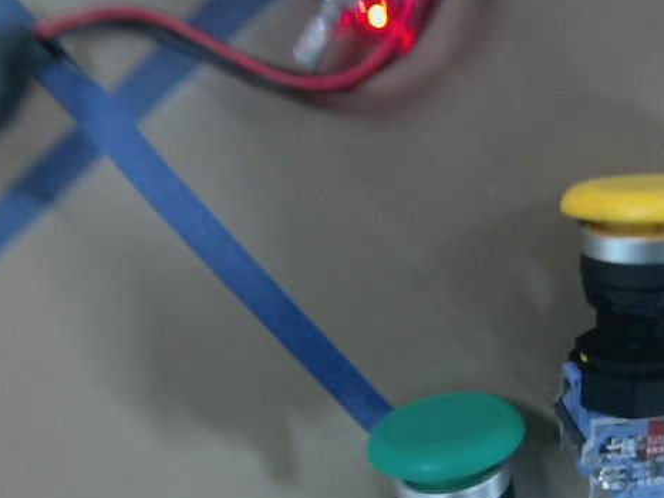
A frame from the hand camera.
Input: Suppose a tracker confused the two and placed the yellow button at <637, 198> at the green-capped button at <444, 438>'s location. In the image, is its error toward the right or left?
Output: left
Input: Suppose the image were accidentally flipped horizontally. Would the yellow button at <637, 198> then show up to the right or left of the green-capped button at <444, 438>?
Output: left
